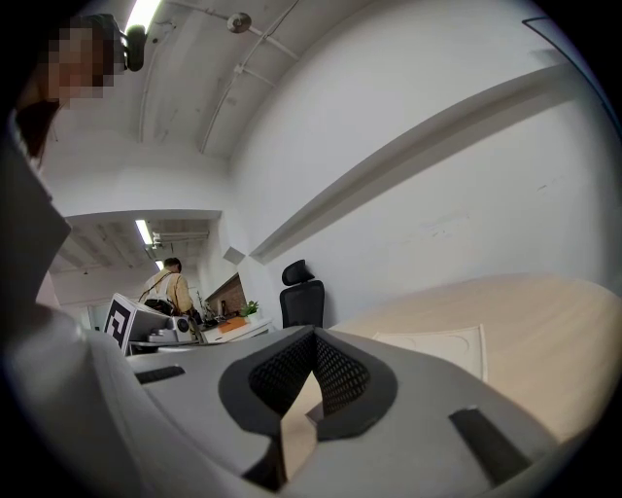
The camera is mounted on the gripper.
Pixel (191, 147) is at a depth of 1.520 m.
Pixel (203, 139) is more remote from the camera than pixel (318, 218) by 0.378 m.
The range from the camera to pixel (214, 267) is 3.320 m.
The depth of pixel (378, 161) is 0.690 m.
